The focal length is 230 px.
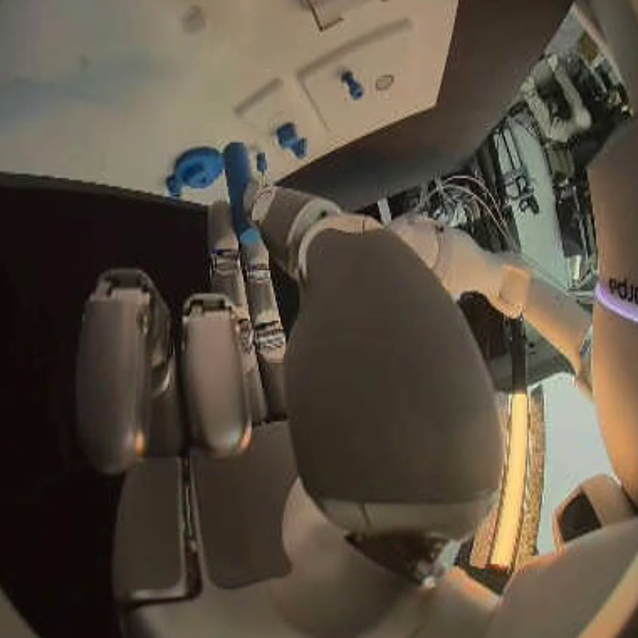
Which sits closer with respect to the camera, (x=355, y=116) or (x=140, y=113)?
(x=140, y=113)

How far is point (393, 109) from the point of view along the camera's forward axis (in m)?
0.24

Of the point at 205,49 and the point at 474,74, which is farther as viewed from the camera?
the point at 474,74

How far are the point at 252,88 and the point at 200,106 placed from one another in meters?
0.05

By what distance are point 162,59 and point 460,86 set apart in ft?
1.18

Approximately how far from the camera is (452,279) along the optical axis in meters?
0.41

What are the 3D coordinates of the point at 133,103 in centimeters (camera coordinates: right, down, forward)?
(-14.9, -13.5, 10.7)

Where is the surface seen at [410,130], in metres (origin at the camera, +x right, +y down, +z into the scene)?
(0.161, -0.251, 0.311)

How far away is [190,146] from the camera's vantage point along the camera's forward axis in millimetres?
191

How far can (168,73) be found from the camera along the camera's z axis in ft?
0.34

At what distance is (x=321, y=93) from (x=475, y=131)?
40.3cm

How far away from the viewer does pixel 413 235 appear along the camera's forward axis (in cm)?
39.2

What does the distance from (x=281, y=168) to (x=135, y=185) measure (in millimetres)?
211

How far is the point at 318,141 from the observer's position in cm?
27.4

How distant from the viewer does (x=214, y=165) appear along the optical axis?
0.22 metres

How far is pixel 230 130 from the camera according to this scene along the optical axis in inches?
7.63

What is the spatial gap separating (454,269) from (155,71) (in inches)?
19.92

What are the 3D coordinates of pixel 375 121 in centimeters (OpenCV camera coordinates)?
(8.3, -21.8, 26.2)

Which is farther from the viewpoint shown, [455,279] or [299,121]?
[455,279]

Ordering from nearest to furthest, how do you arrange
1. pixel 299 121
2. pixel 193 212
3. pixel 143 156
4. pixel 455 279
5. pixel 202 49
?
pixel 202 49
pixel 143 156
pixel 299 121
pixel 193 212
pixel 455 279

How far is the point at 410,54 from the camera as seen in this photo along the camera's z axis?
0.15m

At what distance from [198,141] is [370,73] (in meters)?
0.19

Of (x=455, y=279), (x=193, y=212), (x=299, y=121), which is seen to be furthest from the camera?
(x=455, y=279)
